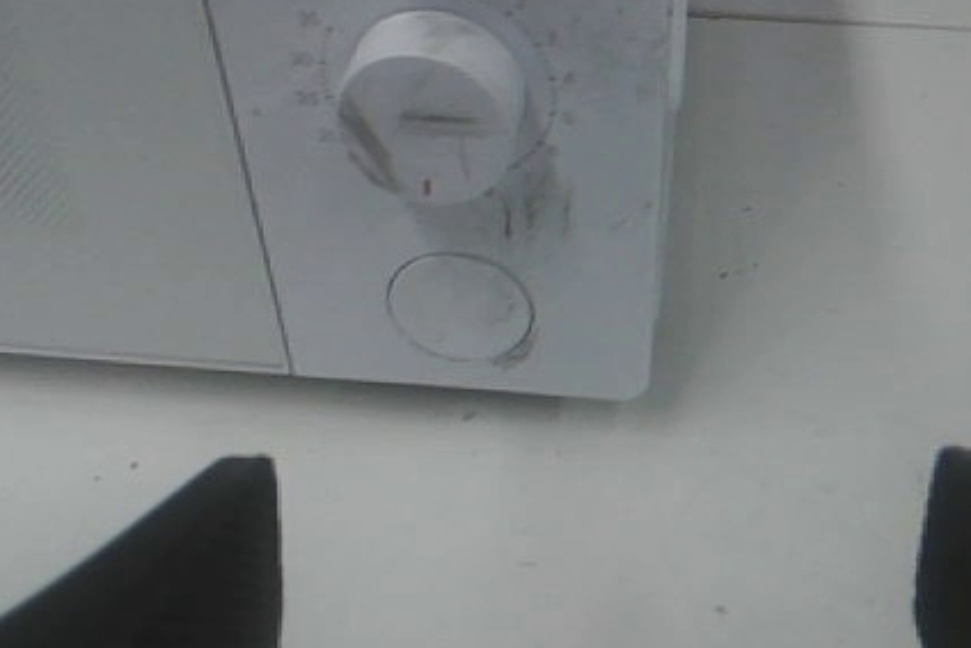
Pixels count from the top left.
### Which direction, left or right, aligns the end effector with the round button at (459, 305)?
left

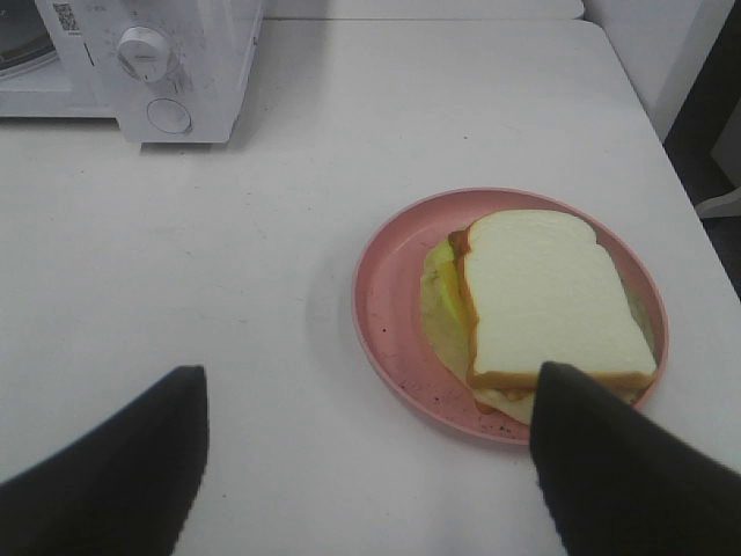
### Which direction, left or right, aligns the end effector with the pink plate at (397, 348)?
right

